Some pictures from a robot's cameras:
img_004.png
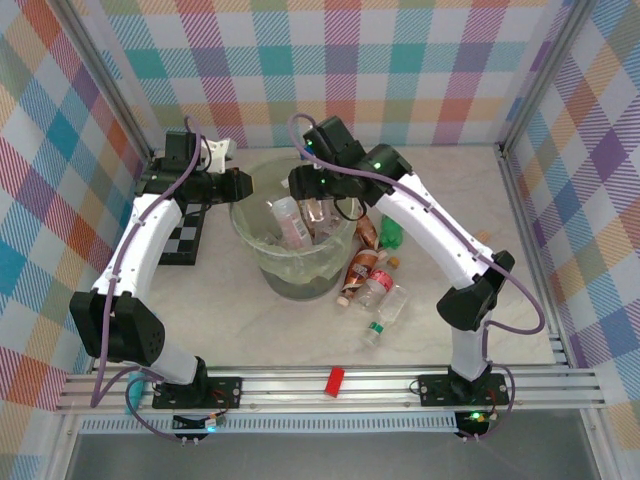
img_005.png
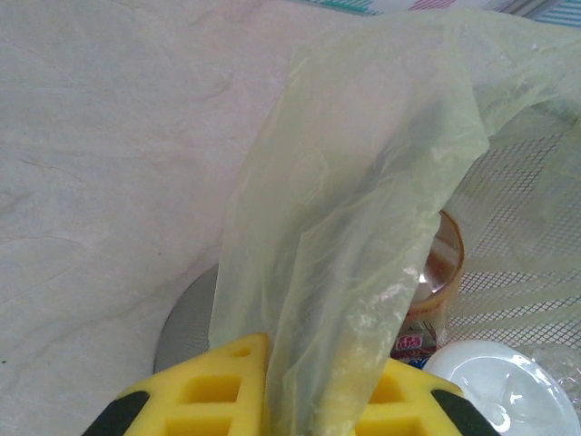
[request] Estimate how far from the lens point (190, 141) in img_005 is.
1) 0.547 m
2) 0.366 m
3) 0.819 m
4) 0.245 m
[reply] 2
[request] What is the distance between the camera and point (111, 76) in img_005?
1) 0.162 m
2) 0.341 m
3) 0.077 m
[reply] 2
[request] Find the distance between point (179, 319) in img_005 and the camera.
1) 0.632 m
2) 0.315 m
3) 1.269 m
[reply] 2
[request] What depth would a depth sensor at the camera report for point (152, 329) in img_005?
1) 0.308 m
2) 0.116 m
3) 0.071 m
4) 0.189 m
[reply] 1
